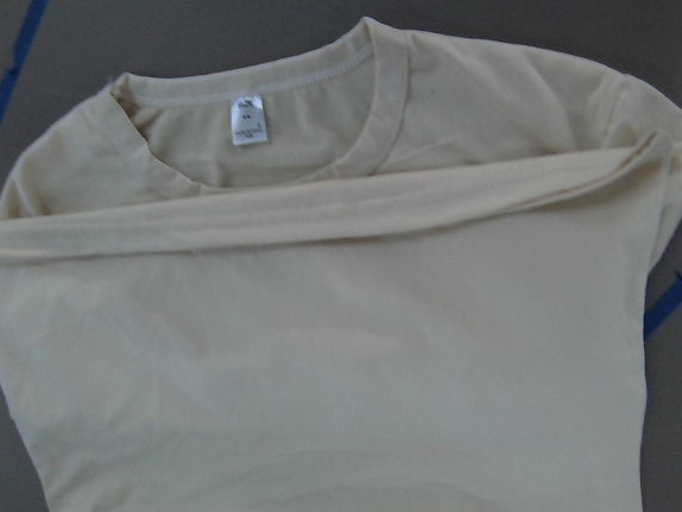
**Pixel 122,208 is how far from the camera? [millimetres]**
351

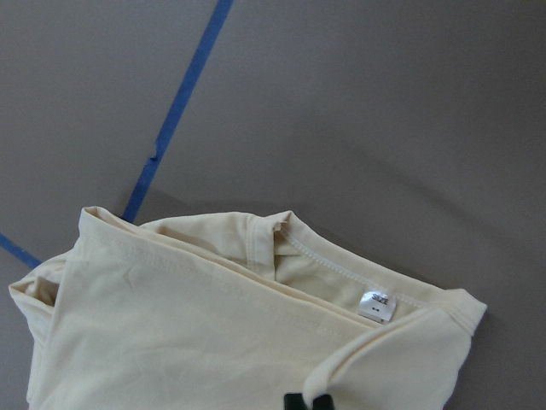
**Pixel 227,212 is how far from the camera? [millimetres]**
269

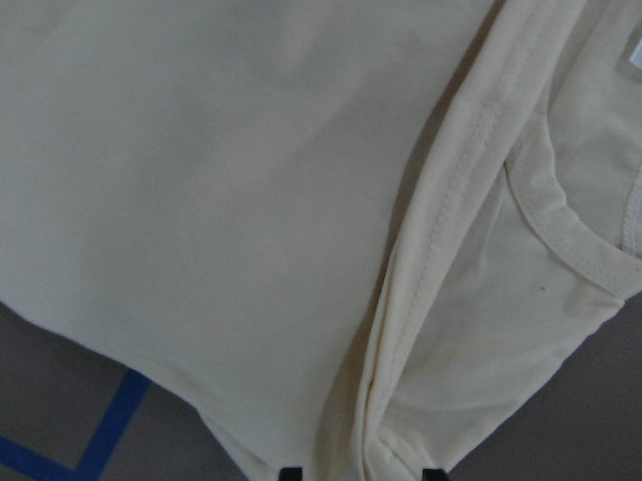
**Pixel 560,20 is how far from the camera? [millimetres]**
183

